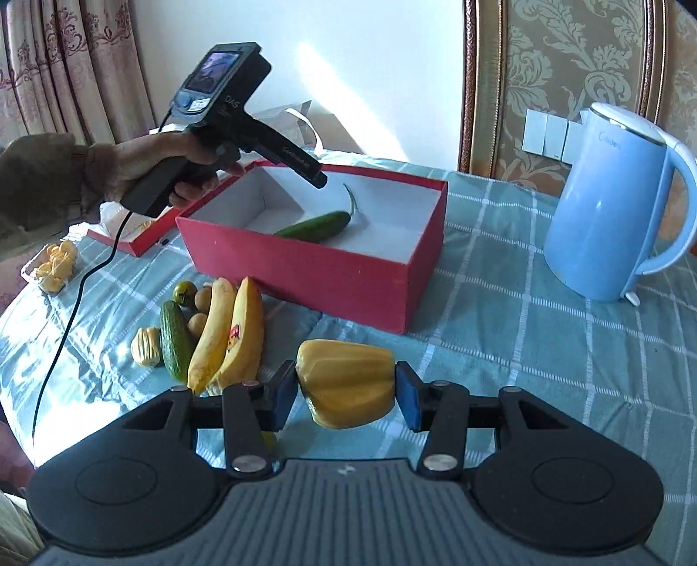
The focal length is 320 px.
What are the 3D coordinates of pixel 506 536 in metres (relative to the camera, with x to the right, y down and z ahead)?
(0.025, 0.038, 0.035)

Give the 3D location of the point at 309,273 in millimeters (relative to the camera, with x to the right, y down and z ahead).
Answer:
(-36, -17, 327)

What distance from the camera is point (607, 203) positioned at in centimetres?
27.0

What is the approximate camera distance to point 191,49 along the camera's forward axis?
804 millimetres

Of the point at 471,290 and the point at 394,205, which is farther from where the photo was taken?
the point at 394,205

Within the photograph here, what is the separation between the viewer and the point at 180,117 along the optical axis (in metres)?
0.230

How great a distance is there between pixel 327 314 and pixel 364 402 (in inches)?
9.46

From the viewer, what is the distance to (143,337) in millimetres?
319

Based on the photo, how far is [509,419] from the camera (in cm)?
7.0

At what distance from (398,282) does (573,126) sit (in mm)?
525

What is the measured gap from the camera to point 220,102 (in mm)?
221

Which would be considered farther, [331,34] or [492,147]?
[331,34]

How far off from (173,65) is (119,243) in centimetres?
88.3

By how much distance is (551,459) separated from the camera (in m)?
0.051

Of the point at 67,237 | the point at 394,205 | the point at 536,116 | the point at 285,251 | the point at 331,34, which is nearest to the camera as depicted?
the point at 285,251

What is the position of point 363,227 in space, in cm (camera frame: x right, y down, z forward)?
(2.6, -9.3, 47.2)

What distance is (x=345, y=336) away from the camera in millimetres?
342

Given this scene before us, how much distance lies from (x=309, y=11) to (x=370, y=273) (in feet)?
2.523

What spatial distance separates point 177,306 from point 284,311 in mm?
137

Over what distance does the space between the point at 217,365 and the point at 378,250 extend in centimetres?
25.2

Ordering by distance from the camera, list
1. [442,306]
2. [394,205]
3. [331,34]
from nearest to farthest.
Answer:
[442,306] → [394,205] → [331,34]

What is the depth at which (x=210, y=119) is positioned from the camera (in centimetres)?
22.5

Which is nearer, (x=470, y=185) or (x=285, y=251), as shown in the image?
(x=285, y=251)
